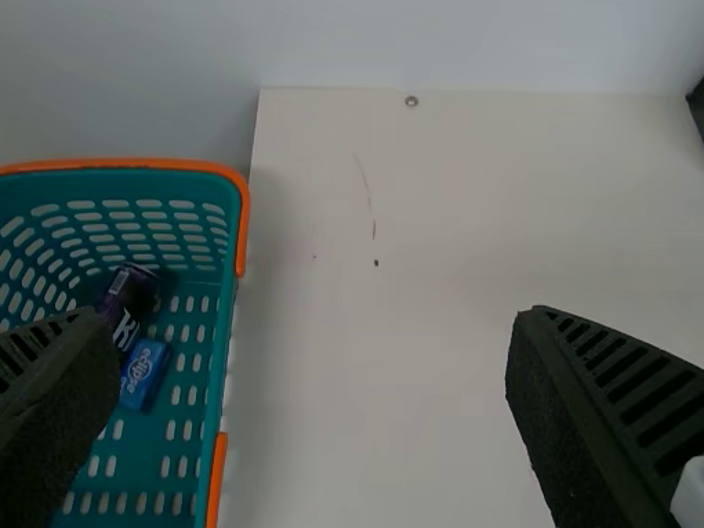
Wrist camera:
<question>I want to know how far the point at x=318, y=22 is from the point at x=178, y=519. Give it in inches. No need to be exact. Just the number.</question>
<answer>20</answer>
<question>Roughly how far is the point at x=297, y=115 from the point at x=447, y=277 in the actual scene, in inches? No need to be exact. Just the number.</question>
<answer>10</answer>
<question>Estimate how far the point at x=319, y=138 lies from the point at x=588, y=194 in the physical scene. Give it in inches. No need to be exact. Just the number.</question>
<answer>11</answer>
<question>How far is the point at x=447, y=277 from me, looking through this camera, in inches? No need to be exact. Just the number.</question>
<answer>19</answer>
<question>Find the distance between the point at x=588, y=194 and the camera. Give it in inches. No need to be exact. Just the number.</question>
<answer>21</answer>
